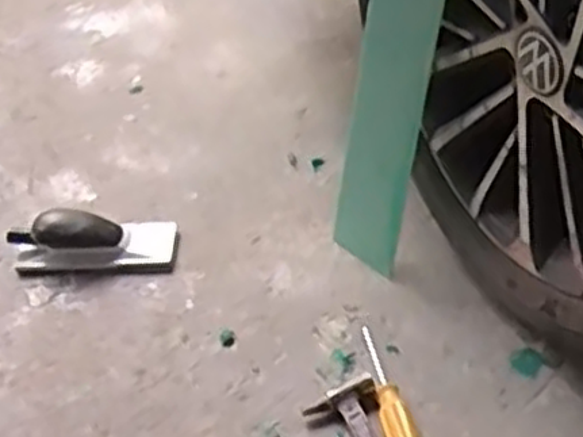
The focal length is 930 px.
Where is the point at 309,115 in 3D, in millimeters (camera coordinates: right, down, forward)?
(26, -150, 1343)

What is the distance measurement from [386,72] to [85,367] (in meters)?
0.46

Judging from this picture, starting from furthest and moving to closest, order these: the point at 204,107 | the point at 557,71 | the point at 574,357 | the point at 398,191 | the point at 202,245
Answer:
the point at 204,107, the point at 202,245, the point at 398,191, the point at 574,357, the point at 557,71

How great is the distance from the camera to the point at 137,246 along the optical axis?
1128 mm

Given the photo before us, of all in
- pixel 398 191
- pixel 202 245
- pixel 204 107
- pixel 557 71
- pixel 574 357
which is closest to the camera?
pixel 557 71

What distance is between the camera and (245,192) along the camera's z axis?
4.027 ft

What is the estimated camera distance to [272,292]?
3.578 ft

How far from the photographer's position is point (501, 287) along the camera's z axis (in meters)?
1.01

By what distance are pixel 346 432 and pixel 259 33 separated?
2.438 feet

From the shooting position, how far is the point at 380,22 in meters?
0.98

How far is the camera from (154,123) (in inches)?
52.79

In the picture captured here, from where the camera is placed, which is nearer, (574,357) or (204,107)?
(574,357)

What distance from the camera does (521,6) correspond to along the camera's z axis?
2.790 feet

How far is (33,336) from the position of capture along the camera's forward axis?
106.4 cm

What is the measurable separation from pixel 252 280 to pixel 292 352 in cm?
11.9

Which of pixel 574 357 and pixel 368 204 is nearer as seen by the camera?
pixel 574 357

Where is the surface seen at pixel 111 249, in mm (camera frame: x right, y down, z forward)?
(-217, 37, 1121)

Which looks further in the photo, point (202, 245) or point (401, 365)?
point (202, 245)

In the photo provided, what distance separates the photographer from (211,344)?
103.9 centimetres

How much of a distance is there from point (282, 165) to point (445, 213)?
26.8 cm

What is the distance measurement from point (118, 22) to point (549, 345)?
3.133 feet

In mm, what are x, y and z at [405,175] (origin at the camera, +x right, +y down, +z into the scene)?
(128, -49, 1043)

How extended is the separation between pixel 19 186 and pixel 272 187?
342mm
